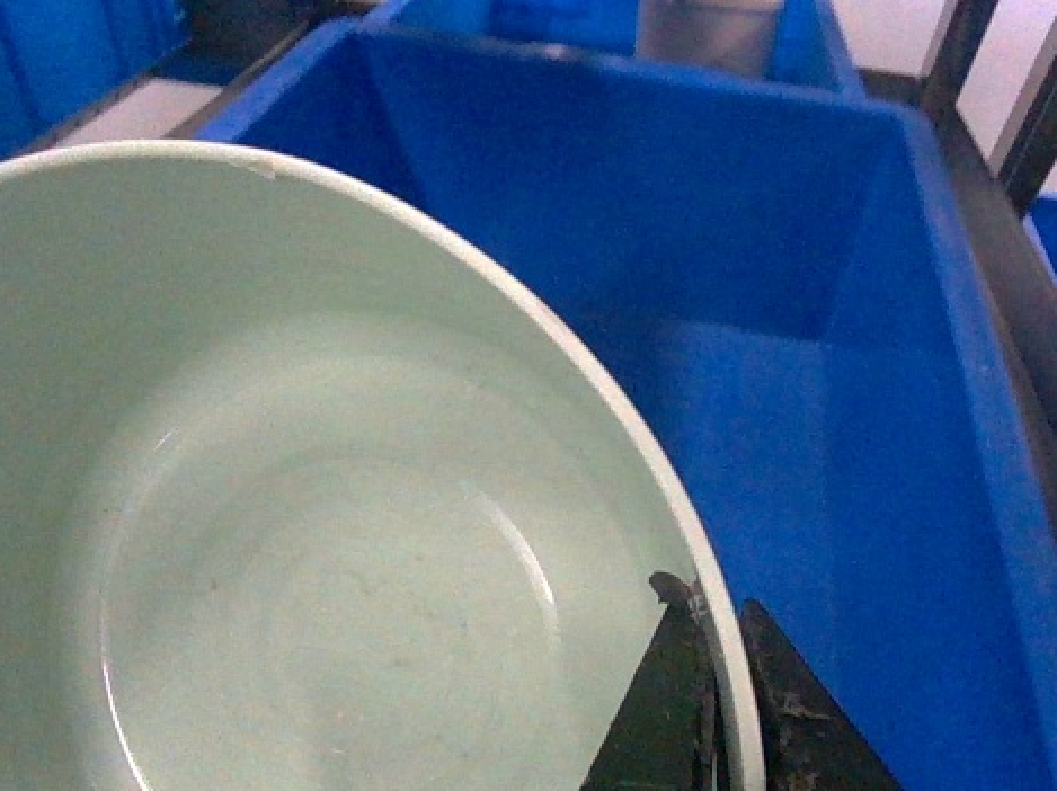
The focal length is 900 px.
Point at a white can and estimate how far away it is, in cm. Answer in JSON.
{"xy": [711, 14], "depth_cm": 79.3}
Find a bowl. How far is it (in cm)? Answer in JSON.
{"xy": [258, 582], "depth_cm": 12.5}
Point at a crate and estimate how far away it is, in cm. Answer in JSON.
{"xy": [841, 334], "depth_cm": 56.2}
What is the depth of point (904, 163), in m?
0.49
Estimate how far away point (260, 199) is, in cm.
8.9
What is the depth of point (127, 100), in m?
0.85
